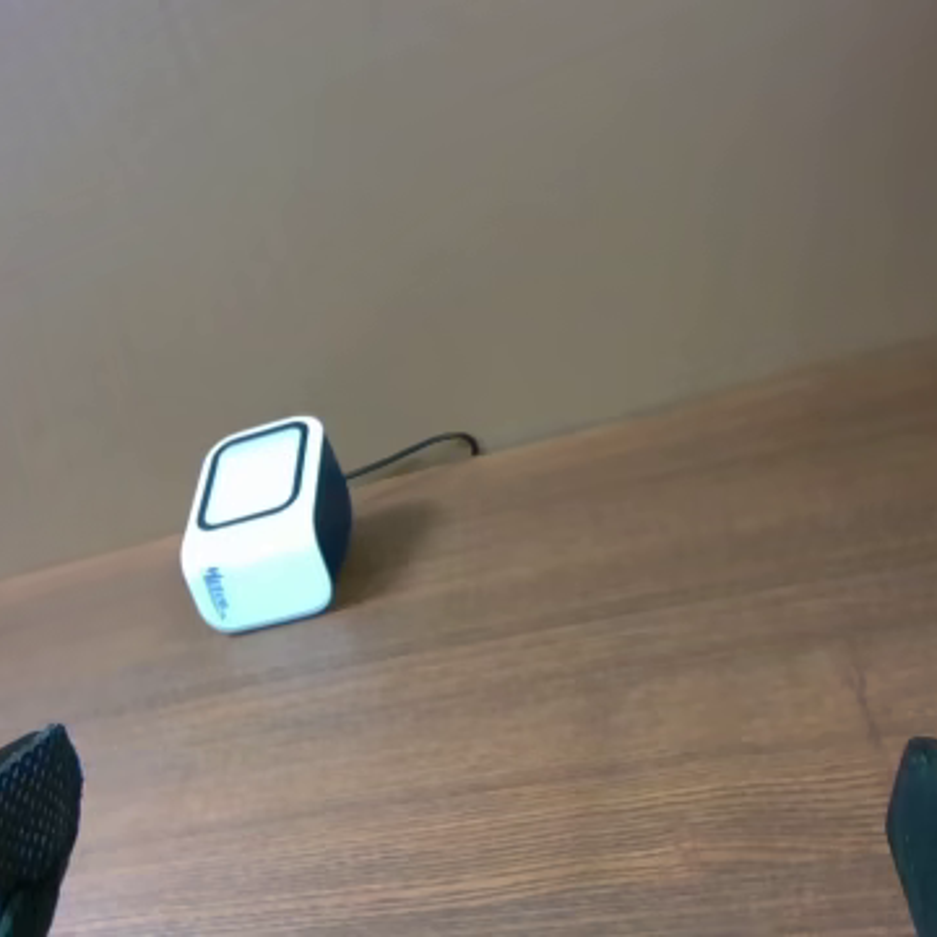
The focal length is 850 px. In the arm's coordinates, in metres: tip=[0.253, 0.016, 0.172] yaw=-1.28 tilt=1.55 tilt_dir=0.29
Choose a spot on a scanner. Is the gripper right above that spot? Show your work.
Scanner: pixel (266, 529)
Going straight down, the gripper lands: below the image
Offset right in the image ≈ -0.177 m
Offset up in the image ≈ 0.363 m
Image right, in the arm's axes = (cos(yaw), sin(yaw)) = (cos(-1.28), sin(-1.28)) = (0.287, -0.958)
Image up, in the arm's axes = (-sin(yaw), cos(yaw)) = (0.958, 0.287)
Move = offset right × image right + offset up × image up = -0.177 × (0.287, -0.958) + 0.363 × (0.958, 0.287) = (0.297, 0.274) m
Target = tip + move = (0.253, 0.016) + (0.297, 0.274) = (0.550, 0.290) m
Length of the move = √(0.297² + 0.274²) = 0.404 m
Lined up (within 0.02 m)? 0.404 ≥ 0.02, so no
